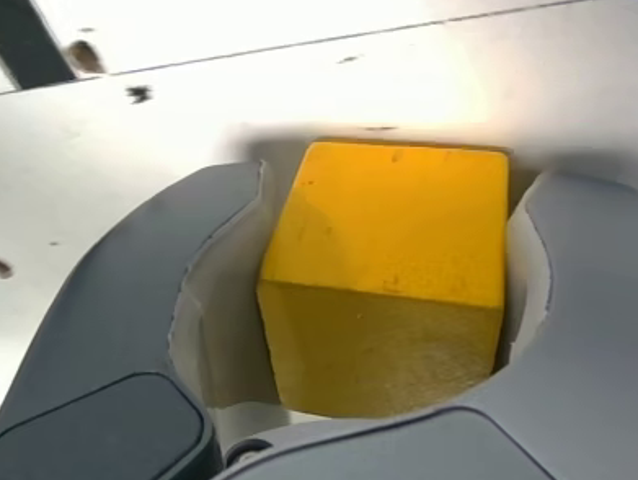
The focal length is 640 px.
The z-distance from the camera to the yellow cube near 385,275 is 10.9cm.
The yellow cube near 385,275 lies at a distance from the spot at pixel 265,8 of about 5.6cm.
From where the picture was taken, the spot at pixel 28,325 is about 23.4cm away.
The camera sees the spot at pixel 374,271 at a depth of 11.0cm.
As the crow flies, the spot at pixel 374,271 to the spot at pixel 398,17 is 4.6cm.
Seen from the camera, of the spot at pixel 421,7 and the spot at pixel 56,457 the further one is the spot at pixel 421,7.
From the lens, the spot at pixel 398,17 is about 11.5cm away.
